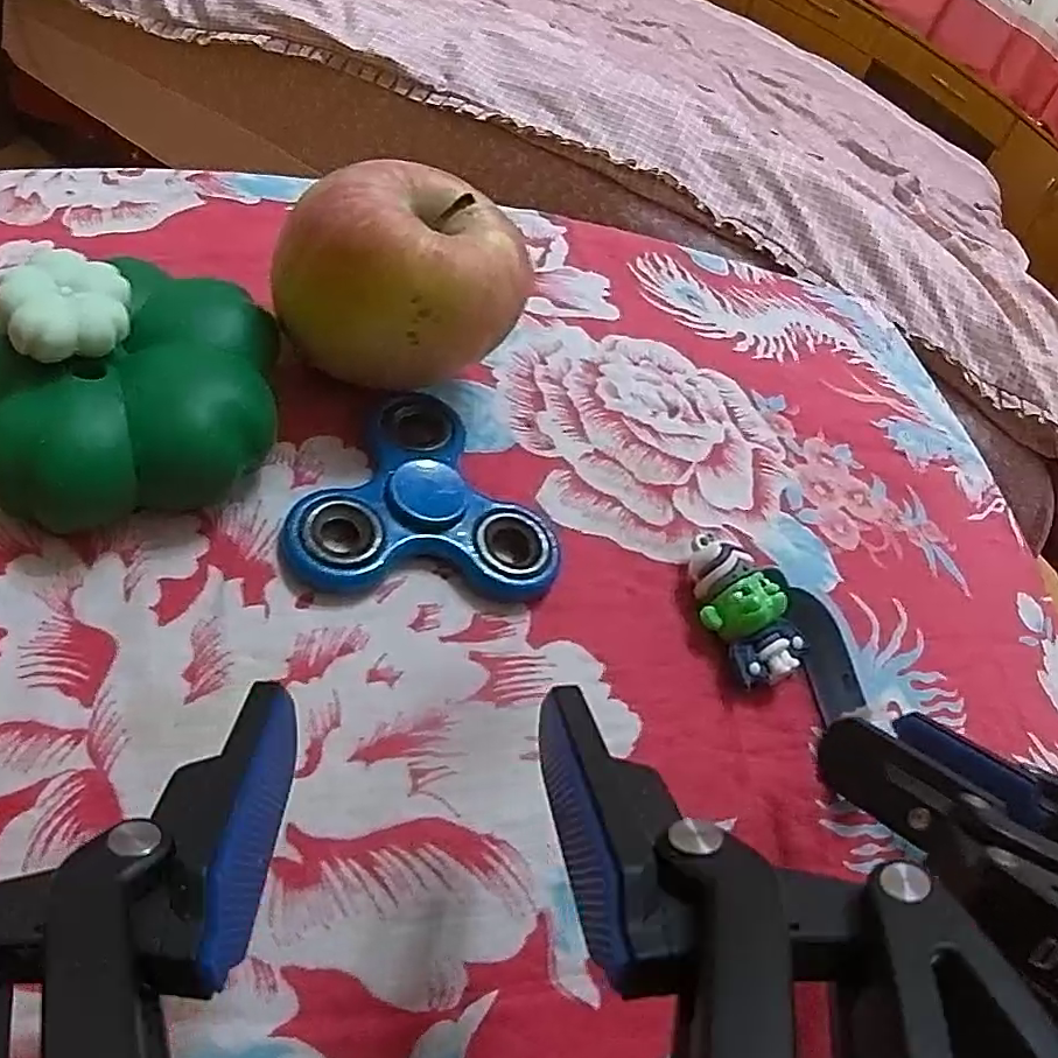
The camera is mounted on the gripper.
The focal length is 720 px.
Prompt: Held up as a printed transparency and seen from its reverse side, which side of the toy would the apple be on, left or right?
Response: left

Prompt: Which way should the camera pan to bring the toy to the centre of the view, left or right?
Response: left

